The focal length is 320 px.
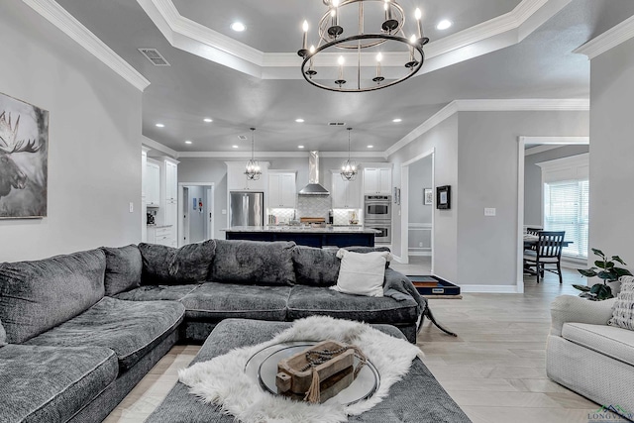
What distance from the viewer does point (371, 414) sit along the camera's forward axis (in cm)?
118

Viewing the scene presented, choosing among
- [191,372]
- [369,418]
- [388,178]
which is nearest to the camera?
[369,418]

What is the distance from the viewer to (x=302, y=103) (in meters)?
4.80

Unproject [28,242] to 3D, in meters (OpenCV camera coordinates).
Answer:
(-2.27, 0.24, 2.47)

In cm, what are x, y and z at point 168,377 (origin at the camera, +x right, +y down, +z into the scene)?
(-104, 117, 222)

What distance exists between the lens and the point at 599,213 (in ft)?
9.93

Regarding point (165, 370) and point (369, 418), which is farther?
point (165, 370)

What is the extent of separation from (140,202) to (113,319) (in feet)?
7.65

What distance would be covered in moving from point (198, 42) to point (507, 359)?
4.14m

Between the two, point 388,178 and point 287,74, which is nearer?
point 287,74

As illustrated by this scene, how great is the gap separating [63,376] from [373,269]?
223 cm

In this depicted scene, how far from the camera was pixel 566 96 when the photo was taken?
4461 mm

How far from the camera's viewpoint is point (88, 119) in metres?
3.15

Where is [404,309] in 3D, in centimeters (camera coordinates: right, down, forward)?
(73, 82, 262)

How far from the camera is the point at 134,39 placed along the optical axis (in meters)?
3.03

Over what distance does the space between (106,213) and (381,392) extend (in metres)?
3.40

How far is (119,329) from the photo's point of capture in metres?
2.02

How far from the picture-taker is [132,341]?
192 cm

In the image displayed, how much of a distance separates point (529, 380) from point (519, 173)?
129 inches

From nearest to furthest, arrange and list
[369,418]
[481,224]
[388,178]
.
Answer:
[369,418] < [481,224] < [388,178]

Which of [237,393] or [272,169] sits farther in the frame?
[272,169]

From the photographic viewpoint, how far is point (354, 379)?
1.39m

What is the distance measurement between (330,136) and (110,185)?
14.6ft
